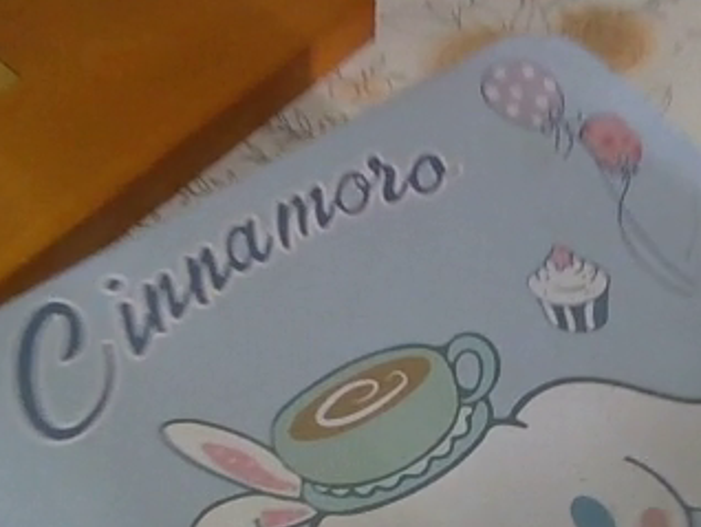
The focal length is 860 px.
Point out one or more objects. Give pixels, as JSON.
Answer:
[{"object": "pale blue Cinnamoroll tin", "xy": [386, 323]}]

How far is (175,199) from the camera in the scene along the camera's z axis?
24.3 centimetres

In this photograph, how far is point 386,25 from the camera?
0.28 meters

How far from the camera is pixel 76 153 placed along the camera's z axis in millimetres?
232

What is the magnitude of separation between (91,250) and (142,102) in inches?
1.71

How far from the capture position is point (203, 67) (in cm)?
24.8

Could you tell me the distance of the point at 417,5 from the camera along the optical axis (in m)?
0.29

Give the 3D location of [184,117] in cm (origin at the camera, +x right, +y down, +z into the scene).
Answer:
(-4.4, -3.9, 23.9)

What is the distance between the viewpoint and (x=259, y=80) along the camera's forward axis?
0.25m

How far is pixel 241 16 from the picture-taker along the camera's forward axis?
10.17 inches

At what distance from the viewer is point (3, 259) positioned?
215 mm

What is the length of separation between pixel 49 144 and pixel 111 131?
16 millimetres

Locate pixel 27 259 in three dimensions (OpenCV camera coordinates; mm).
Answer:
(-77, -1, 215)
